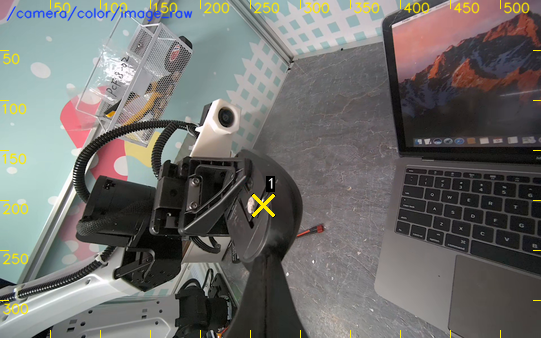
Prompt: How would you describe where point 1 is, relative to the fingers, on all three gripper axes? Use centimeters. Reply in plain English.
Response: The end effector reaches point 1 with its fingertips after moving 0.3 centimeters to the left, 1.8 centimeters up and 2.7 centimeters forward.

